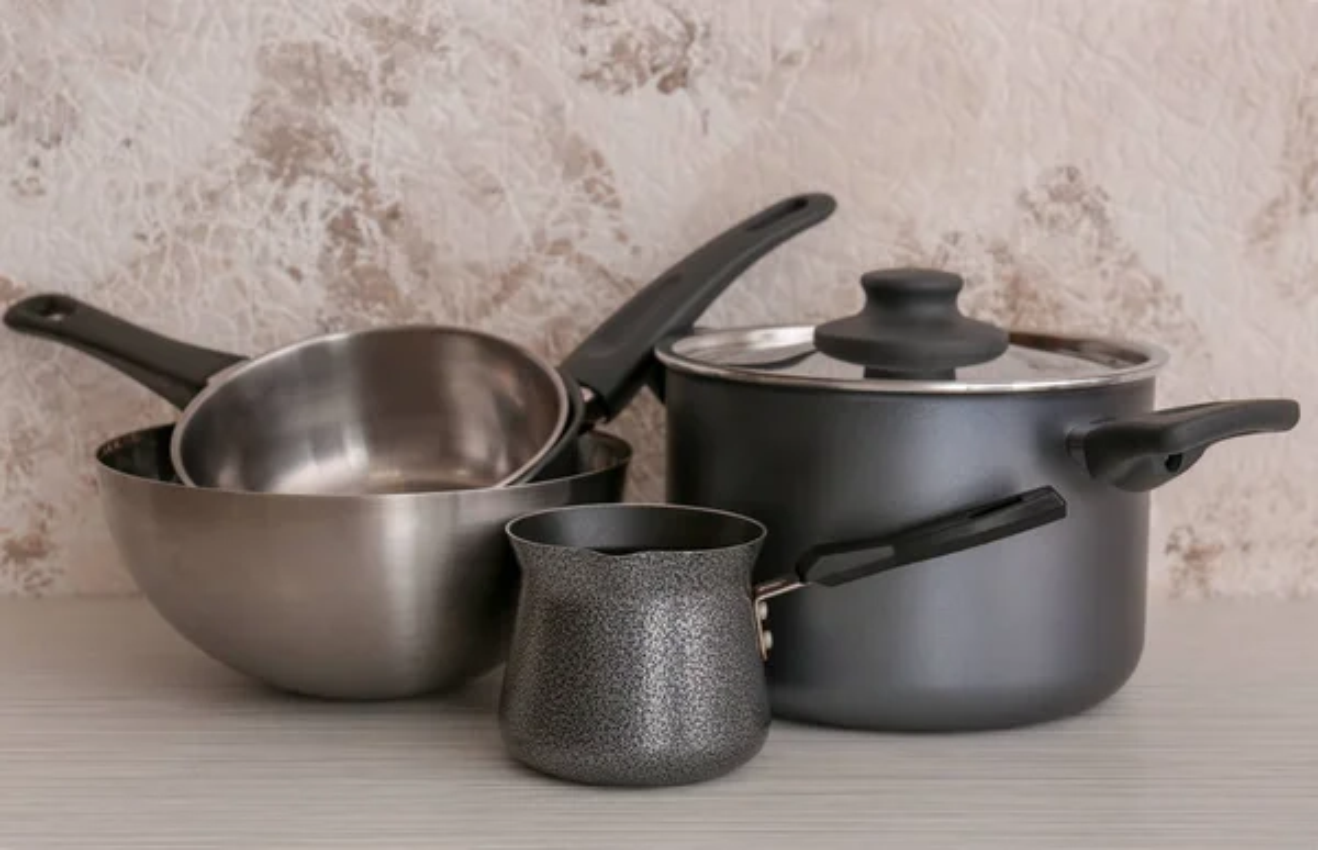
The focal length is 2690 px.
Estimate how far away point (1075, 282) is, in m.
1.277
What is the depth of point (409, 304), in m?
1.284
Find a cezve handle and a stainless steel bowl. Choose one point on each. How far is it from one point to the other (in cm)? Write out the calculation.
Cezve handle: pixel (921, 541), depth ≈ 102.4 cm
Stainless steel bowl: pixel (334, 567), depth ≈ 106.0 cm
Gap in the image plane ≈ 22.8 cm
Depth gap = 106.0 - 102.4 = 3.6 cm
Distance = √(gap in the image plane² + depth gap²) = √(22.8² + 3.6²) = 23.1 cm
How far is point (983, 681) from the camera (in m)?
1.048
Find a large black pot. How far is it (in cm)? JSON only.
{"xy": [925, 460], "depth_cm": 103.5}
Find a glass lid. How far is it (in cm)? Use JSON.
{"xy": [912, 348], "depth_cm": 106.6}
